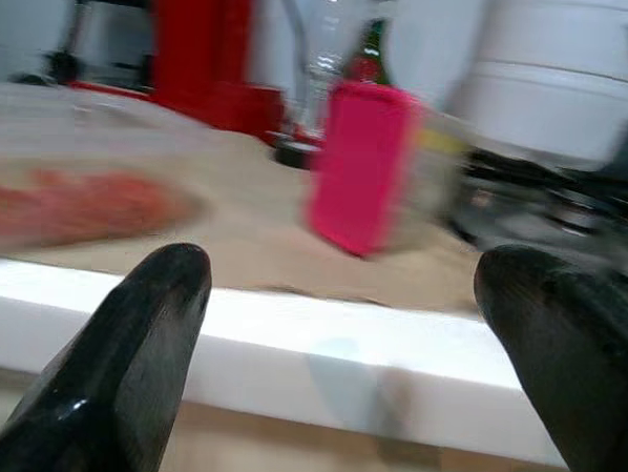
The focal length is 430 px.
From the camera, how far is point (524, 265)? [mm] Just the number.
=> 83
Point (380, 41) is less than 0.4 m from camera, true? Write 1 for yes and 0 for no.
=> 0
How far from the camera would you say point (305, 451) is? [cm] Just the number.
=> 19.6
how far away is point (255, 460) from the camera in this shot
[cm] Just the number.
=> 20.2
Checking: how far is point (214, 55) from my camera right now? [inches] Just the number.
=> 19.0
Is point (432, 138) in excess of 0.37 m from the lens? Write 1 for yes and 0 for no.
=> 0
